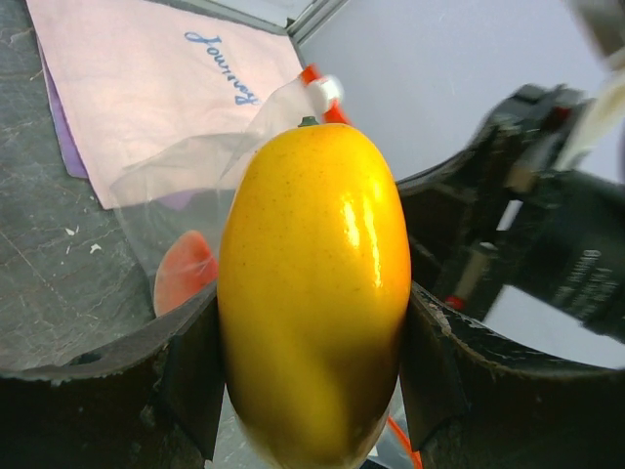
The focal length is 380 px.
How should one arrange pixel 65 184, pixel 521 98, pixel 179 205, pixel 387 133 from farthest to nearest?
pixel 387 133, pixel 179 205, pixel 65 184, pixel 521 98

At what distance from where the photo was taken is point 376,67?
72.0cm

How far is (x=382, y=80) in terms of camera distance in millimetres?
717

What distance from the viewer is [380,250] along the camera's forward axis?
0.10 meters

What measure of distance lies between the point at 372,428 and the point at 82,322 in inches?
12.33

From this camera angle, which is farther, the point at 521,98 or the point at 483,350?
the point at 521,98

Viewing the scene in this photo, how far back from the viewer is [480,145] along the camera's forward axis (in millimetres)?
143

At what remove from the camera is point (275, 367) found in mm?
94

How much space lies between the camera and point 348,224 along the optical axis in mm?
92

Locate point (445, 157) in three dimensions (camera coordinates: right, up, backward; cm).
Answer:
(22.4, 13.4, -67.1)

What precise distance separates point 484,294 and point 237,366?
109 millimetres

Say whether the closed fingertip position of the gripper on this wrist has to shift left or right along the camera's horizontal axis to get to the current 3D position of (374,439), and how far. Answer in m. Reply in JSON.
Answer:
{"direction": "right", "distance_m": 0.019}

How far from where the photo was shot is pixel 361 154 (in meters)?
0.10

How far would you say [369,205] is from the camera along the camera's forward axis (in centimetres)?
9.5

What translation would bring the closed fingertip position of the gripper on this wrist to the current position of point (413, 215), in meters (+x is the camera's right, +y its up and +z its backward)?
(0.049, 0.028, -0.039)

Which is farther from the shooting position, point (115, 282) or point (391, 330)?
point (115, 282)

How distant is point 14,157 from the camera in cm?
33.3

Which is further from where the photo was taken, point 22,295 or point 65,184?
point 65,184

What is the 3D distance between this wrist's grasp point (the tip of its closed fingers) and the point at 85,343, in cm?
27.3

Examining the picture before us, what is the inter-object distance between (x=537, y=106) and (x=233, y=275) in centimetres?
12.8

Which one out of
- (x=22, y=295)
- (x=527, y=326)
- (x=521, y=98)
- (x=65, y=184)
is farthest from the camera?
(x=527, y=326)

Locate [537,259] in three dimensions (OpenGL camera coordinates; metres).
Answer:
(0.085, -0.010, -0.146)

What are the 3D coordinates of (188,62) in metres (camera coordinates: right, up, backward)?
(-0.168, 0.223, -0.491)

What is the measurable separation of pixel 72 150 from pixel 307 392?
0.38m

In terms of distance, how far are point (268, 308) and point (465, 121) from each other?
0.64 metres

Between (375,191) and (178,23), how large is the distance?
1.716 feet

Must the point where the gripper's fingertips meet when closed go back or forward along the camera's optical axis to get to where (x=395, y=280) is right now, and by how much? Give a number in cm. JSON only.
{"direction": "back", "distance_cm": 5.0}
